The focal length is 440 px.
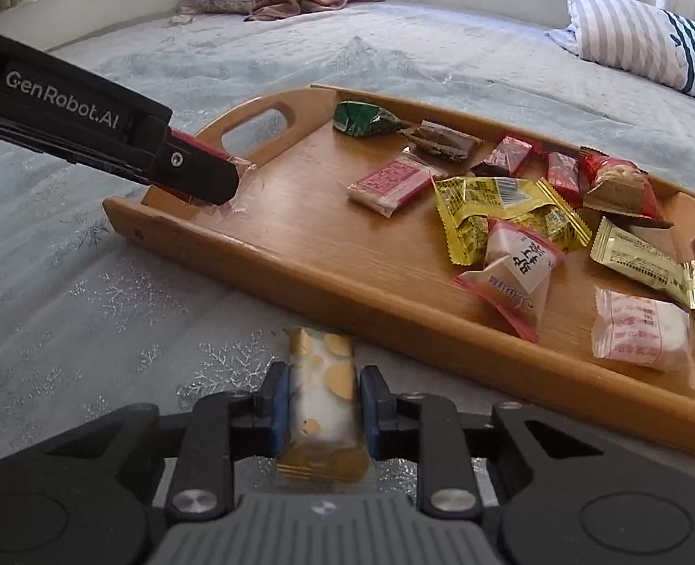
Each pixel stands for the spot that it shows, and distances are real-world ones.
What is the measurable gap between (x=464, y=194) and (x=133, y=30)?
3.641 feet

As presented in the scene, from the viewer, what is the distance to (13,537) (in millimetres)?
39

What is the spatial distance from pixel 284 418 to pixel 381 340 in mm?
86

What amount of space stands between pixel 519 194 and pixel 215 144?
0.20 m

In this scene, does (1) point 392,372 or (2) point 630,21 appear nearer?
(1) point 392,372

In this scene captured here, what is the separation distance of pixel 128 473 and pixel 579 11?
1.31 metres

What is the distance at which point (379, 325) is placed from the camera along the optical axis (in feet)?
0.58

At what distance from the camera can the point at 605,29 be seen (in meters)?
0.83

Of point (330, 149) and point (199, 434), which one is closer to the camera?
point (199, 434)

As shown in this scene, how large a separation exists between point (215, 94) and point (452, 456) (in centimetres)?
43.4

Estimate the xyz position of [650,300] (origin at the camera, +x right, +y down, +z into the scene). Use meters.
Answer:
(0.147, 0.010, 0.178)

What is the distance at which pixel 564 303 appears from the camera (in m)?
0.20

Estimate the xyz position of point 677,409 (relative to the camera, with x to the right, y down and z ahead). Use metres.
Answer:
(0.131, 0.051, 0.134)

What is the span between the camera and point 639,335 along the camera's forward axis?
165 mm

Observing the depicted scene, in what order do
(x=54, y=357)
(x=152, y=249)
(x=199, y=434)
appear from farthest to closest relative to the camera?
1. (x=152, y=249)
2. (x=54, y=357)
3. (x=199, y=434)

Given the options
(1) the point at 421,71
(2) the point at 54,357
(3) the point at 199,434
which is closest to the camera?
(3) the point at 199,434

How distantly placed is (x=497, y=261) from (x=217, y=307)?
131mm

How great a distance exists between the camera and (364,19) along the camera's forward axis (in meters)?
0.97

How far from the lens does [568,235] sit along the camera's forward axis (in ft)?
0.73

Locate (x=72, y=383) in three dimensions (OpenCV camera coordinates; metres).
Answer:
(-0.117, 0.044, 0.160)

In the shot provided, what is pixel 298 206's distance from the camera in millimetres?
258

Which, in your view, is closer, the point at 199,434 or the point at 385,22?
the point at 199,434

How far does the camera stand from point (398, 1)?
4.624ft
